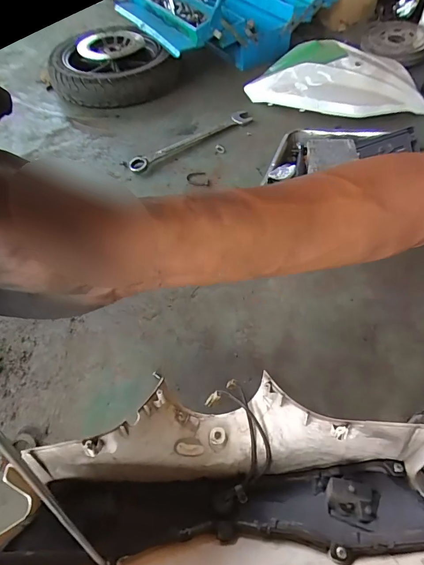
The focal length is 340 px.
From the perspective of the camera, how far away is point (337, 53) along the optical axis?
104.3 centimetres

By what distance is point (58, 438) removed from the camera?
1.732 ft

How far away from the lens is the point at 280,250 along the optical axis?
0.200 m

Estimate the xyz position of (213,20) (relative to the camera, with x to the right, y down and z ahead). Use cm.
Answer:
(0.4, -85.2, 111.5)

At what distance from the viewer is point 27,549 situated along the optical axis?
0.312 metres

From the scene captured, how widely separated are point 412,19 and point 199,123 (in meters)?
0.906

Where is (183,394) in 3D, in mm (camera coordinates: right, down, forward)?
(-45, 182, 554)

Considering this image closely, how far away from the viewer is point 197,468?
1.432 ft

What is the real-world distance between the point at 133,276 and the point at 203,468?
0.368 m

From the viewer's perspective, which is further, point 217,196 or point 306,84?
point 306,84

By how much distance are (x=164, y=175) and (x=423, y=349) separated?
0.700m

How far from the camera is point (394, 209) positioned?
0.771 ft

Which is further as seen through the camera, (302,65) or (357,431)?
(302,65)

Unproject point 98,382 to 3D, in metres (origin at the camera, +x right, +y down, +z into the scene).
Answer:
(-0.186, 0.163, 0.559)

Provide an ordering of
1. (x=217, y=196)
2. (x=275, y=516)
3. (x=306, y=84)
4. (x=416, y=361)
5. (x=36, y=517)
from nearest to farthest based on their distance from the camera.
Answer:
(x=217, y=196), (x=36, y=517), (x=275, y=516), (x=416, y=361), (x=306, y=84)

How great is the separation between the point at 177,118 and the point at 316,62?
0.465 metres

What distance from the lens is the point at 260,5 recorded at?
134.7 centimetres

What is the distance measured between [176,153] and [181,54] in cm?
38.0

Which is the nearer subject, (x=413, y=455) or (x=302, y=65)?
(x=413, y=455)

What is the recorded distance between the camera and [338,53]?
104.6 cm

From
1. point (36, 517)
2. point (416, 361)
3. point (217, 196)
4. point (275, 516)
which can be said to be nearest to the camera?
point (217, 196)

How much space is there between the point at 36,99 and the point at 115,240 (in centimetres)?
136.3

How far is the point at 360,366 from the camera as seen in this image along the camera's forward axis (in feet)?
1.894
